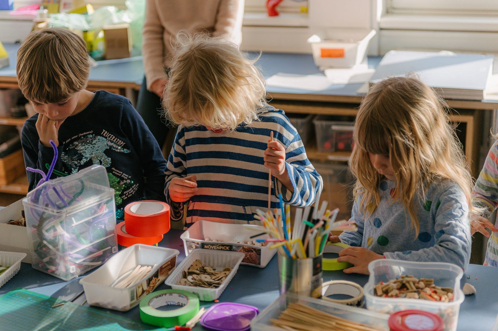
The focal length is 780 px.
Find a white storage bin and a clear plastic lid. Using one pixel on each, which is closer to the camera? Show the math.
White storage bin: pixel (320, 306), depth ≈ 123.9 cm
Clear plastic lid: pixel (71, 190), depth ≈ 145.4 cm
Compare the depths: 123.9 < 145.4
Closer: white storage bin
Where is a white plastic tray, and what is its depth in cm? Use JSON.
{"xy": [122, 270], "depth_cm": 142.2}
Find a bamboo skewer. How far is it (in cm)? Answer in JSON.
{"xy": [270, 177], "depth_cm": 151.8}
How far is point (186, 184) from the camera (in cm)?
161.5
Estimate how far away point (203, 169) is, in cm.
171.2
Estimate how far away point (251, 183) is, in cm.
168.4
